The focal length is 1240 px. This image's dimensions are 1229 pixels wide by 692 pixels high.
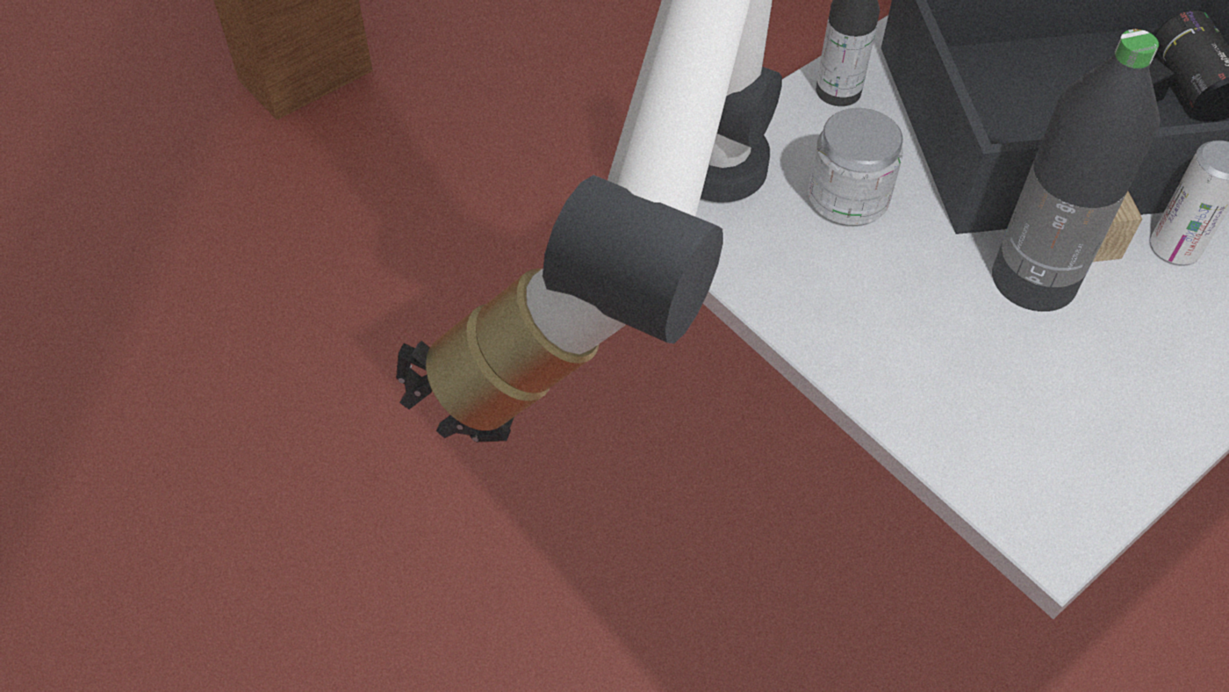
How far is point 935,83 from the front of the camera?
1.325m

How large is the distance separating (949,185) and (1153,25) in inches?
16.45

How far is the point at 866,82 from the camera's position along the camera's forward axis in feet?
4.768

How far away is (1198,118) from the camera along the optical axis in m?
1.405

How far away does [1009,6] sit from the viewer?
4.757ft

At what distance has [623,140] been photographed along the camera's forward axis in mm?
810

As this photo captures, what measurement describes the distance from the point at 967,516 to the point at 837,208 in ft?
1.183

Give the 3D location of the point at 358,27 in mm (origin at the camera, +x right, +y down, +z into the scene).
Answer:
(-536, -667, 2594)

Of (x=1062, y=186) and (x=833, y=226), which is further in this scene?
(x=833, y=226)

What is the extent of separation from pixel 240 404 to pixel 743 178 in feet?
3.998

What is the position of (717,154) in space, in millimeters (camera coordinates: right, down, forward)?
(109, -203, 1308)

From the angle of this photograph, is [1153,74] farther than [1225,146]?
Yes

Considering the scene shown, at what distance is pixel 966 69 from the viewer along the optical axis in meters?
1.463

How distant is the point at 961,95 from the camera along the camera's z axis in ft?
4.157

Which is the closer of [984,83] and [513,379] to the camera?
[513,379]

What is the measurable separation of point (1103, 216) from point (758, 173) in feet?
1.160

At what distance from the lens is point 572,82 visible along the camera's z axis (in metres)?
2.687

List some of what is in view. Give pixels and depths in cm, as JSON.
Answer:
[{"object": "can", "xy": [1195, 206], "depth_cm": 122.5}, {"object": "bottle", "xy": [1080, 178], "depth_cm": 110.5}]
